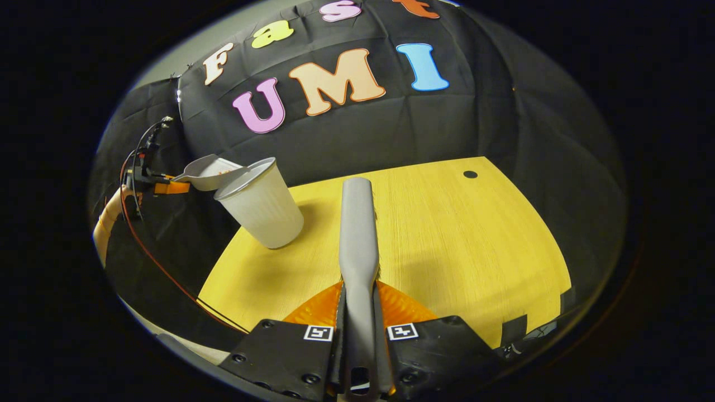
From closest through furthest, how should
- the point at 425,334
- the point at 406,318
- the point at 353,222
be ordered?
the point at 425,334 → the point at 406,318 → the point at 353,222

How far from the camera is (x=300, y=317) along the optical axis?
82mm

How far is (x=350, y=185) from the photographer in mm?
192

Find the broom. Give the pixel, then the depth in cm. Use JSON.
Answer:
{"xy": [357, 234], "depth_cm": 14.8}

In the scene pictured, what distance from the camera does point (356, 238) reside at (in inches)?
5.74

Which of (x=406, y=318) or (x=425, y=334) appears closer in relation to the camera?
(x=425, y=334)

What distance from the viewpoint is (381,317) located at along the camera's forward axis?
0.084m

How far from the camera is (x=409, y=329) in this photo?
64 millimetres

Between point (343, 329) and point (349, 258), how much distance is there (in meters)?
0.065

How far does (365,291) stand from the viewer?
111 millimetres

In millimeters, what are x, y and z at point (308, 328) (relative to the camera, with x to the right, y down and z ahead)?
(-24, 69, 67)

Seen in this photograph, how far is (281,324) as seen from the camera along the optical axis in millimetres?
67

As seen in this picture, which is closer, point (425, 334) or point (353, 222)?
point (425, 334)

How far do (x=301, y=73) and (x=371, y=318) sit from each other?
759mm

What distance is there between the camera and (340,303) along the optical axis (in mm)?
102

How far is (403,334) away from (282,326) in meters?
0.060

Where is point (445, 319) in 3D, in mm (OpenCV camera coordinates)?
(46, 68, 67)
